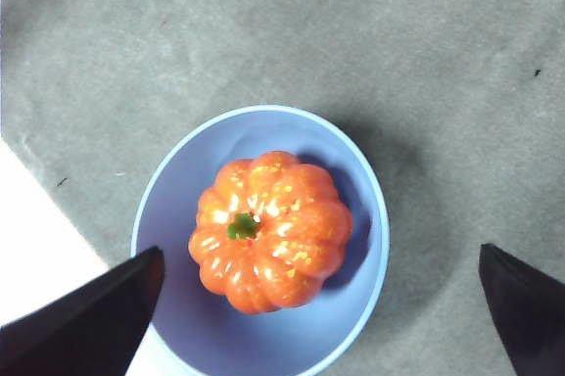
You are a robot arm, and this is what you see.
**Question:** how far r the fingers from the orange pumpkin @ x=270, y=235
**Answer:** Distance is 0.089 m.

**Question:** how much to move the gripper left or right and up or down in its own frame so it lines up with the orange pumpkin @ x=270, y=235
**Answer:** It's 0.025 m left and 0.039 m down.

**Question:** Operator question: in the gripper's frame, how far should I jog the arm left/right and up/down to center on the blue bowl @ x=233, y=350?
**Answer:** The gripper should go 0.045 m left and 0.102 m down.

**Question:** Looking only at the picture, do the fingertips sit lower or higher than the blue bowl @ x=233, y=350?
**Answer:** In the picture, the fingertips appear higher than the blue bowl @ x=233, y=350.

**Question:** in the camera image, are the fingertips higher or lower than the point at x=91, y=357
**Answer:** In the camera image, the fingertips appear higher than the point at x=91, y=357.

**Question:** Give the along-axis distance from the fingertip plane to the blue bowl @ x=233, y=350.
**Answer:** Roughly 0.069 m ahead of the tips.

